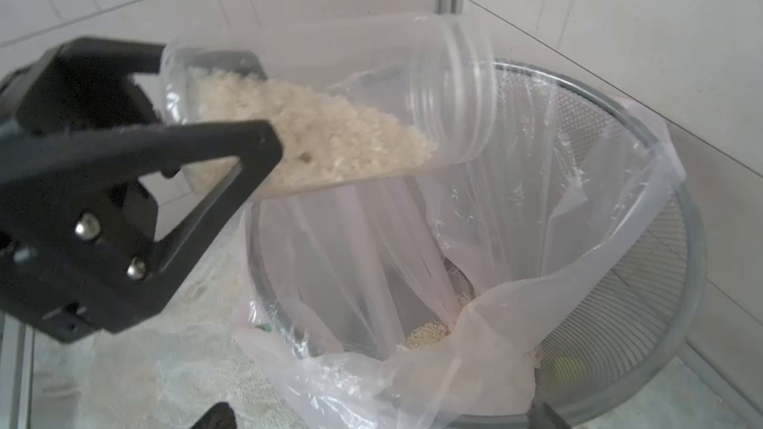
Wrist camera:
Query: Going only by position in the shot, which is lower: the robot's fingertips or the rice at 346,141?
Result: The robot's fingertips.
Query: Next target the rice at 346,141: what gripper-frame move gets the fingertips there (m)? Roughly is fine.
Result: 0.01 metres left, 0.04 metres up, 0.08 metres forward.
